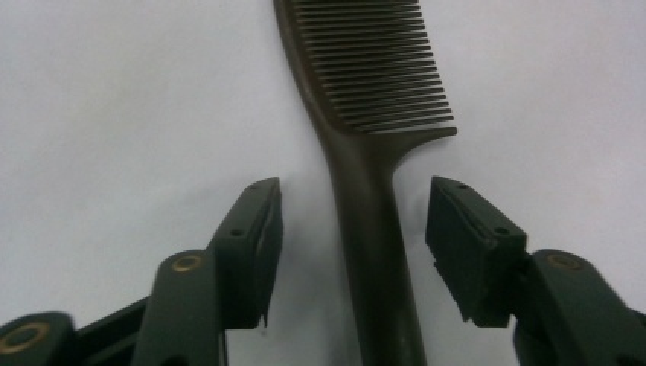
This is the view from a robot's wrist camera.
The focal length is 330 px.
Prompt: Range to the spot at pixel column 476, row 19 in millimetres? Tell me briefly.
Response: That's 125 mm.

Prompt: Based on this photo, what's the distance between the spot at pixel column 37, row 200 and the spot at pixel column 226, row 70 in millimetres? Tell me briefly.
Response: Straight line: 74 mm.

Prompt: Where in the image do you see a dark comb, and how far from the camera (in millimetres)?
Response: column 366, row 115, 97 mm

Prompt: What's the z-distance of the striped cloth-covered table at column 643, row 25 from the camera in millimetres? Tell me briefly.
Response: I'd need a view that shows the striped cloth-covered table, and this one doesn't.

